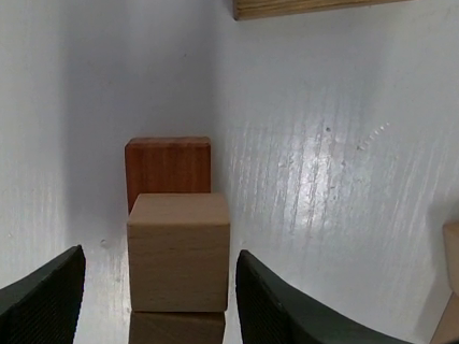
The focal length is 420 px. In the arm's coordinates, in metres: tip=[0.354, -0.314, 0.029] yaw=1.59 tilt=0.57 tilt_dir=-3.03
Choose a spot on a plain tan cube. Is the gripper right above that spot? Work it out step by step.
Plain tan cube: pixel (177, 230)
Where the gripper would land: (158, 255)
Offset right in the image ≈ 0.009 m
Offset up in the image ≈ 0.019 m
Image right, in the arm's axes = (cos(yaw), sin(yaw)) = (cos(1.59), sin(1.59)) = (-0.019, 1.000)
Image up, in the arm's axes = (-sin(yaw), cos(yaw)) = (-1.000, -0.019)
Move = offset right × image right + offset up × image up = 0.009 × (-0.019, 1.000) + 0.019 × (-1.000, -0.019) = (-0.019, 0.009) m
Goal = tip + move = (0.354, -0.314) + (-0.019, 0.009) = (0.335, -0.305) m
Length of the move = √((-0.019)² + 0.009²) = 0.021 m
Lined up (within 0.02 m)? 0.021 ≥ 0.02, so no
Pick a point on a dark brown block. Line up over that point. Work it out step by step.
Dark brown block: pixel (162, 165)
Where the gripper would land: (158, 255)
Offset right in the image ≈ 0.002 m
Offset up in the image ≈ 0.031 m
Image right, in the arm's axes = (cos(yaw), sin(yaw)) = (cos(1.59), sin(1.59)) = (-0.019, 1.000)
Image up, in the arm's axes = (-sin(yaw), cos(yaw)) = (-1.000, -0.019)
Move = offset right × image right + offset up × image up = 0.002 × (-0.019, 1.000) + 0.031 × (-1.000, -0.019) = (-0.031, 0.001) m
Goal = tip + move = (0.354, -0.314) + (-0.031, 0.001) = (0.323, -0.313) m
Length of the move = √((-0.031)² + 0.001²) = 0.031 m
Already lined up (within 0.02 m)? 0.031 ≥ 0.02, so no
